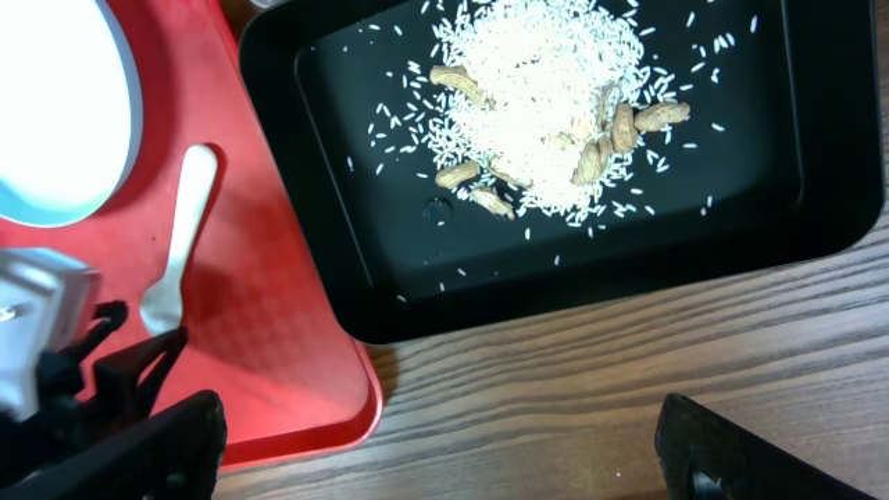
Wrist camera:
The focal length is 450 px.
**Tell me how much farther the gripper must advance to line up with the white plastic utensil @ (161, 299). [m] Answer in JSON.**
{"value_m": 0.205}

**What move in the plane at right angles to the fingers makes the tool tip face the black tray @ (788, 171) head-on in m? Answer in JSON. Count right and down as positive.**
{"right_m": 0.178, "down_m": -0.012}

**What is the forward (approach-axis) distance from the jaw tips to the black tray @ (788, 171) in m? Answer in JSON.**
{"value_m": 0.154}

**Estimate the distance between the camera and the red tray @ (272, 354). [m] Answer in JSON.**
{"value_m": 0.325}

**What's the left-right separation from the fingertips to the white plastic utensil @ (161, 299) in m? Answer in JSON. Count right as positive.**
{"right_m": -0.202}

